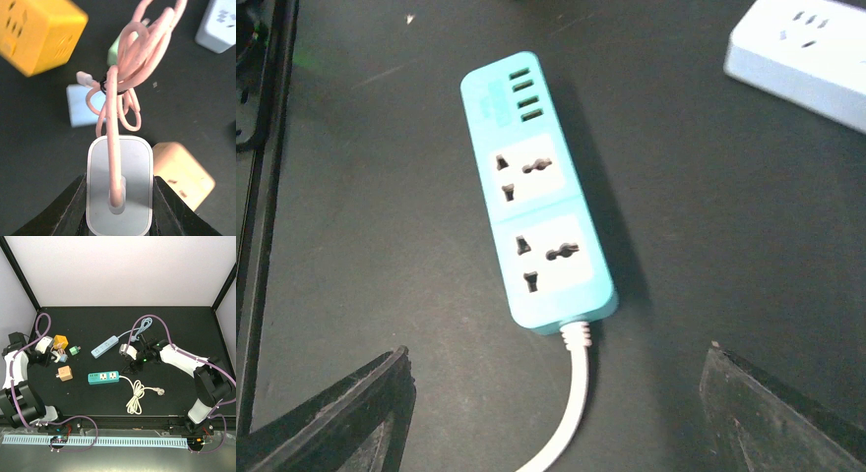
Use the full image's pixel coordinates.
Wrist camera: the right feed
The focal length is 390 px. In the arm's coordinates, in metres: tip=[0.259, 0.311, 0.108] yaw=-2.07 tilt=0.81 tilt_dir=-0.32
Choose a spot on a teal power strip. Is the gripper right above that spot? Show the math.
Teal power strip: pixel (536, 191)
Where the gripper would land: (595, 372)
Gap right in the picture ≈ -0.024 m
Gap up in the picture ≈ 0.087 m
Picture right, in the arm's axes = (cos(yaw), sin(yaw)) = (cos(-2.07), sin(-2.07)) = (-0.479, -0.878)
Picture up, in the arm's axes = (-sin(yaw), cos(yaw)) = (0.878, -0.479)
Move = gap right · picture right + gap up · picture up = -0.024 · (-0.479, -0.878) + 0.087 · (0.878, -0.479) = (0.088, -0.021) m
Goal = tip + move = (0.259, 0.311) + (0.088, -0.021) = (0.347, 0.290) m
Distance to move = √(0.088² + (-0.021)²) = 0.090 m
Lined up (within 0.02 m)? 0.090 ≥ 0.02, so no
